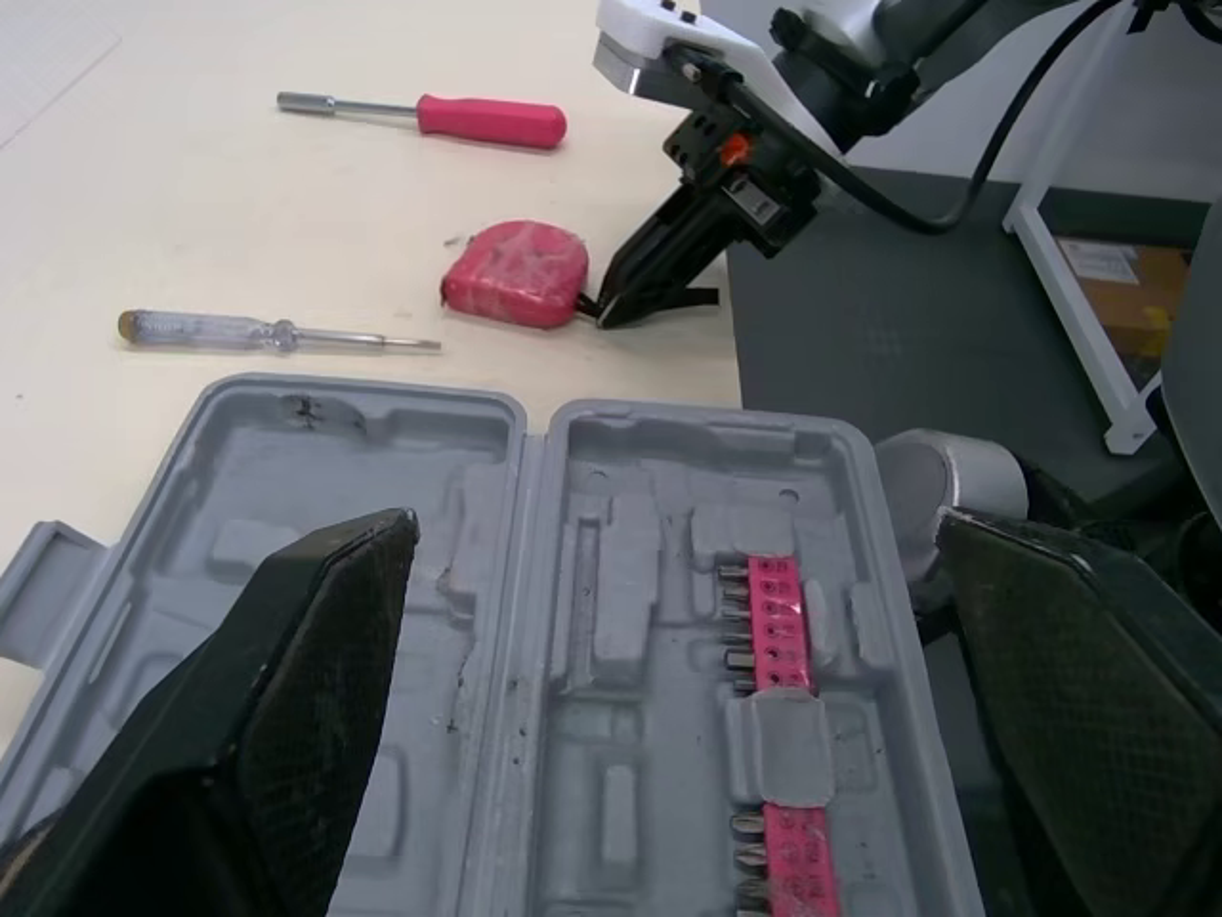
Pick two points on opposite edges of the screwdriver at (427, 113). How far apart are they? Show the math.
True span ≈ 17.2 cm
Edge pixels: (277, 97), (566, 129)
Span in pixels = √((566 − 277)² + (129 − 97)²) = 291 px
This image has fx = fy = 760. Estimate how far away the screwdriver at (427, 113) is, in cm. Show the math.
Distance from the camera = focal length × true span ÷ span in pixels = 760 × 17.2 ÷ 291 = 44.9 cm
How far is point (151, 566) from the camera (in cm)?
23.3
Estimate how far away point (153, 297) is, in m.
0.326
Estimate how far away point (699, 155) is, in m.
0.281
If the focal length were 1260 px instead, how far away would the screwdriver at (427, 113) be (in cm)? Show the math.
Distance from the camera = focal length × true span ÷ span in pixels = 1260 × 17.2 ÷ 291 = 74.5 cm
